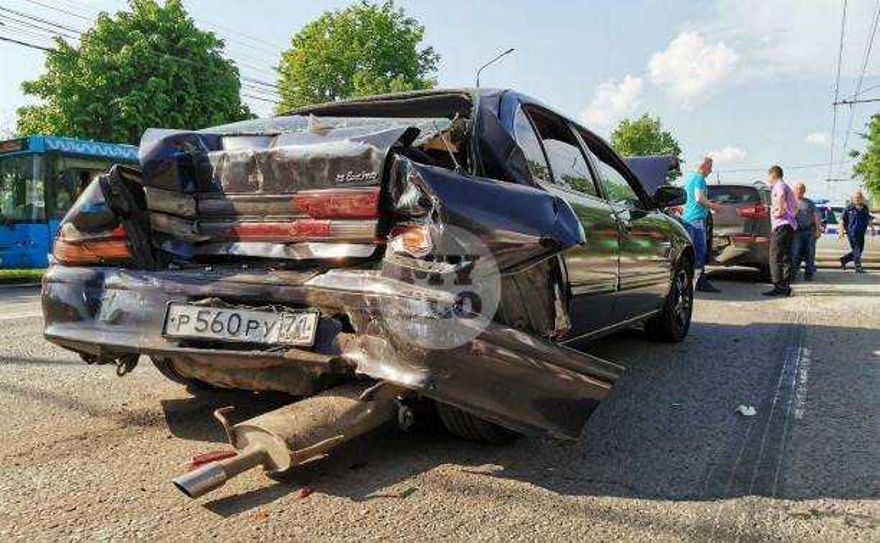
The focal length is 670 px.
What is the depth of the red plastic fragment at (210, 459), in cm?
268.4
